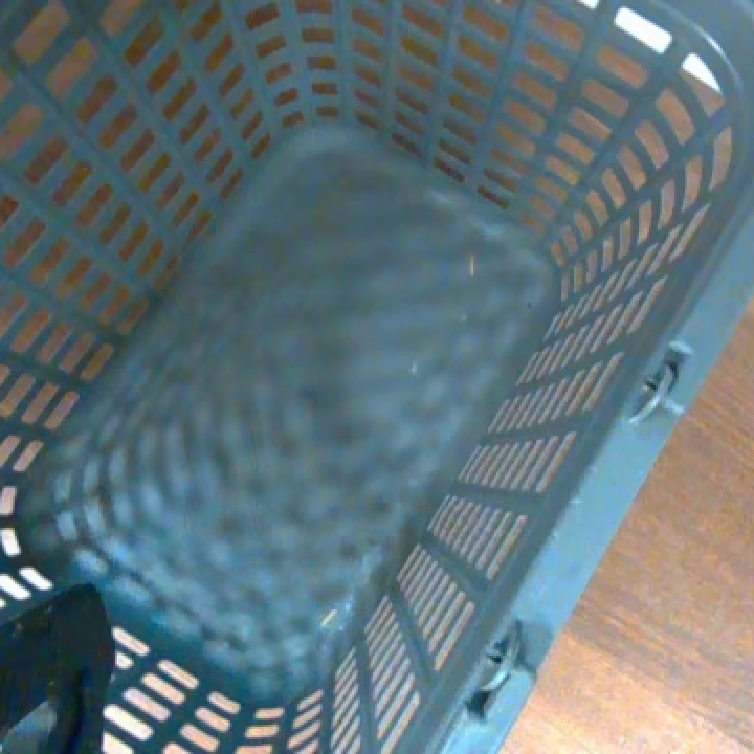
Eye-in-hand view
(1) I'd like the distance from the camera to the grey basket at (267,285). No need to be exact.
Solution: approx. 0.48 meters
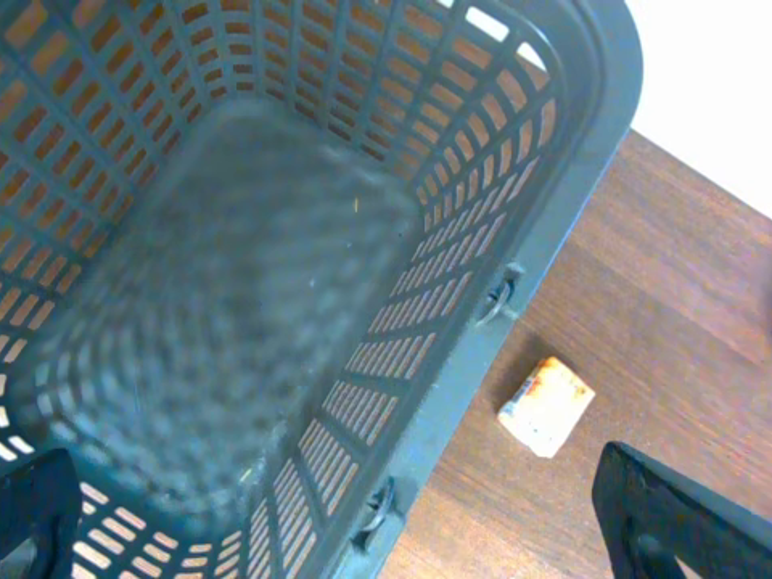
(2) I'd like the distance from the camera to the basket at (201,214). No need to be exact.
Solution: approx. 0.48 meters
